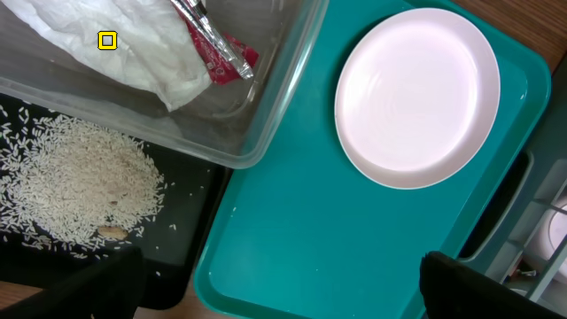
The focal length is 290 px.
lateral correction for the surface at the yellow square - 14 cm to the left
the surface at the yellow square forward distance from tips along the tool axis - 18 cm
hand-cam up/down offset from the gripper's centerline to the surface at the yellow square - 6 cm up
